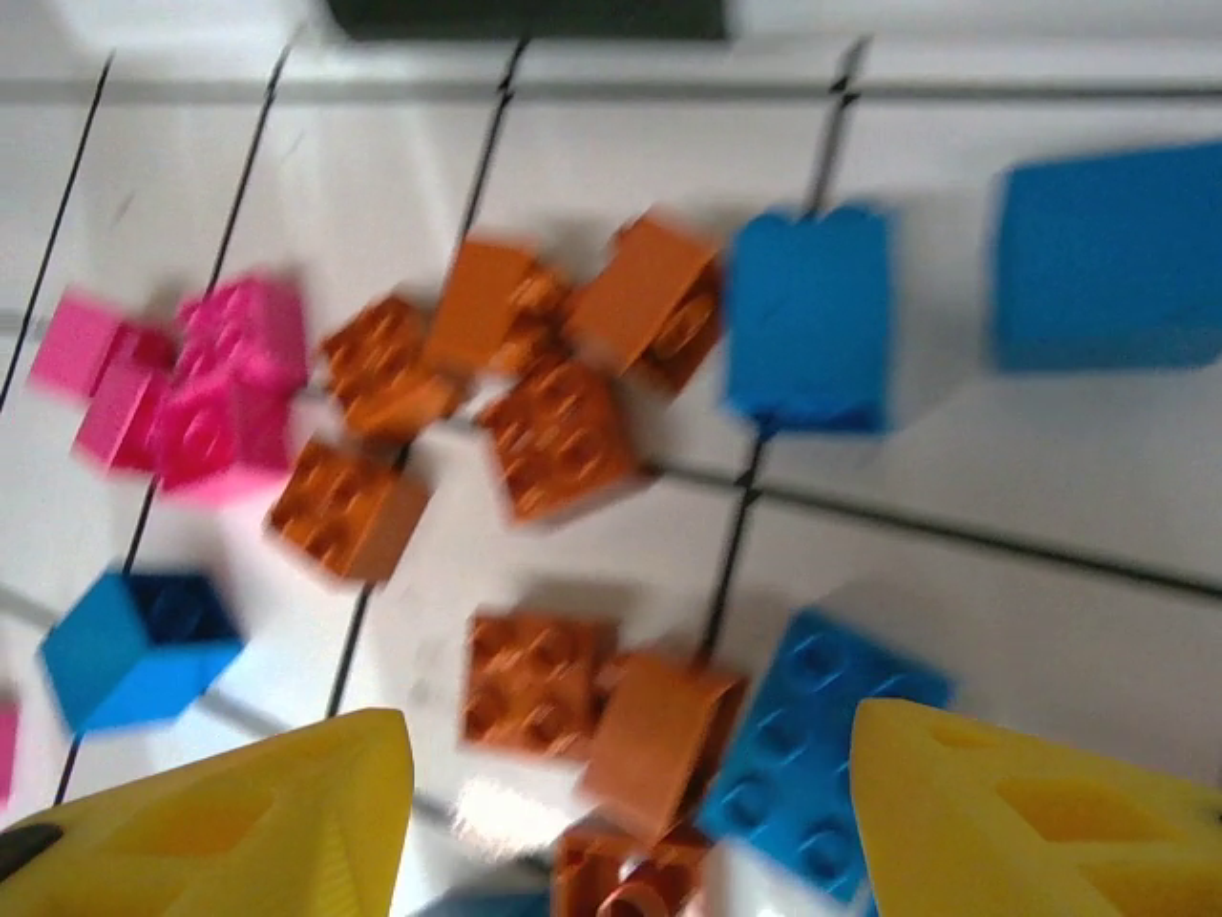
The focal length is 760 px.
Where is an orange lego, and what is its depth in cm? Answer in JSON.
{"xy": [346, 511], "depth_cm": 19.2}
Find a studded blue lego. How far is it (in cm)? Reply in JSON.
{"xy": [778, 797], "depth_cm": 14.3}
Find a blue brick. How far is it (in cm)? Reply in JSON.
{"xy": [808, 285], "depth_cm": 14.6}
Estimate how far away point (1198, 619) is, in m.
0.14
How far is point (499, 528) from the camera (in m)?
0.20
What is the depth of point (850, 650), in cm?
14.4
